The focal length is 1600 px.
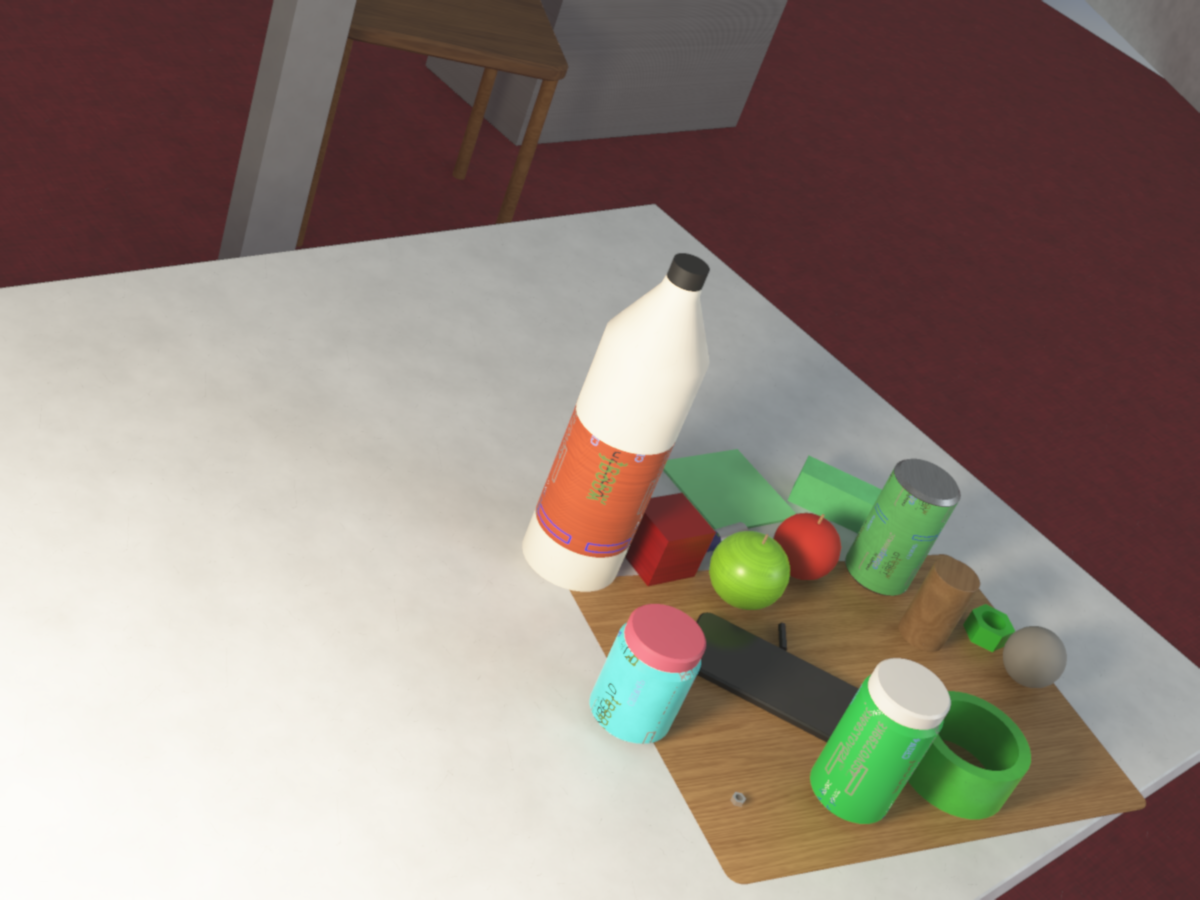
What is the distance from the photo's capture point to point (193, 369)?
1453 mm

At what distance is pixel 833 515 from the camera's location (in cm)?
158.6

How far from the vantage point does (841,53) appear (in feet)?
15.931

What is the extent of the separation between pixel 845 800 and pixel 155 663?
535 millimetres

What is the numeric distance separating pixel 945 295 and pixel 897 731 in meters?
2.686

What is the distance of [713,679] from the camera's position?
4.398 feet

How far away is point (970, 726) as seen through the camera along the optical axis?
1370 mm

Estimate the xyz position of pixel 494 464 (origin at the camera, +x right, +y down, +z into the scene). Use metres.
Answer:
(-0.098, 0.013, 1.486)

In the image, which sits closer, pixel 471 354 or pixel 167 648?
pixel 167 648

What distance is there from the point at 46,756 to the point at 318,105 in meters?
1.693

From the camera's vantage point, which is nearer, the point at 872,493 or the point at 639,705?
the point at 639,705

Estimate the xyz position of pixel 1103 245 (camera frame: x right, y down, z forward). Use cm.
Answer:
(135.6, -55.1, 432.1)

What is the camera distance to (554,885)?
44.31 inches

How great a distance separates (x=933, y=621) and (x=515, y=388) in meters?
0.465

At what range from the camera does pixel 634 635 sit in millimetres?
1212

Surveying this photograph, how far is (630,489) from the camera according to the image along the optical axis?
4.329 ft

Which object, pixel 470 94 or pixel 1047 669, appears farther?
pixel 470 94
